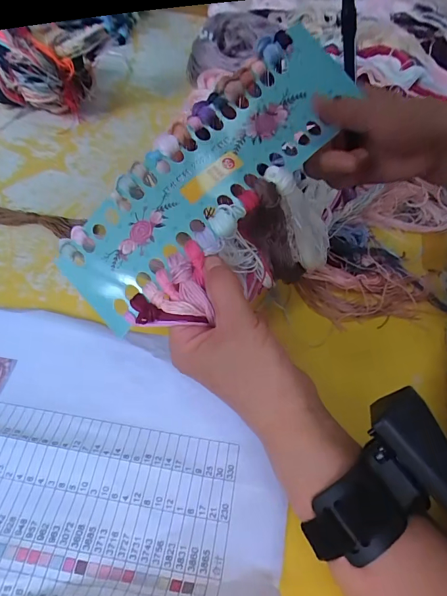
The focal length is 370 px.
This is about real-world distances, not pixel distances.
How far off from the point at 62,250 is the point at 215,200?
4.70 inches

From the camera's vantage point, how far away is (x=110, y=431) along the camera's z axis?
0.886 ft

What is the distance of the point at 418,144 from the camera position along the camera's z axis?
0.941 feet

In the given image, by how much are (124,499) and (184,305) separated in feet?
0.440

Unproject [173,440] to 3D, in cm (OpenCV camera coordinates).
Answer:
(-3.7, 10.4, 26.8)

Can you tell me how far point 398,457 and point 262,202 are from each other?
0.583 ft

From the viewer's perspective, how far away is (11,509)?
237mm

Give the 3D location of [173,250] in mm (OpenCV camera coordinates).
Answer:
(-34, -32, 251)

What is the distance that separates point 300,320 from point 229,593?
0.211 m

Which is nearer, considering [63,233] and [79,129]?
[63,233]

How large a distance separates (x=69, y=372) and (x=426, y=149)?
333 millimetres

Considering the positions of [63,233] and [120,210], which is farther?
[63,233]

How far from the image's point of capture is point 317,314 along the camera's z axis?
34.9 cm

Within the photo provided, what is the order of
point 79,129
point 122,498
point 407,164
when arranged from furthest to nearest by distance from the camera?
point 79,129
point 407,164
point 122,498

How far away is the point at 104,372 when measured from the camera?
0.294m

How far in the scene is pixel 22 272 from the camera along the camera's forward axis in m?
0.359

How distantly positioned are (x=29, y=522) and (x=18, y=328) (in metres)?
0.149

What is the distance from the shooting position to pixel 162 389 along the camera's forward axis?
0.288 m

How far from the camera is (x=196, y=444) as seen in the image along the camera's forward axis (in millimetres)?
267

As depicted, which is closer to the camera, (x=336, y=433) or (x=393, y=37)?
(x=336, y=433)

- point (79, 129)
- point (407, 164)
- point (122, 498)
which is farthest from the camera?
point (79, 129)

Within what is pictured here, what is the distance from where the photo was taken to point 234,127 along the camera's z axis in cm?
27.2

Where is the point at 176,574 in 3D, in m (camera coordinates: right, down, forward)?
(-0.028, 0.163, 0.217)
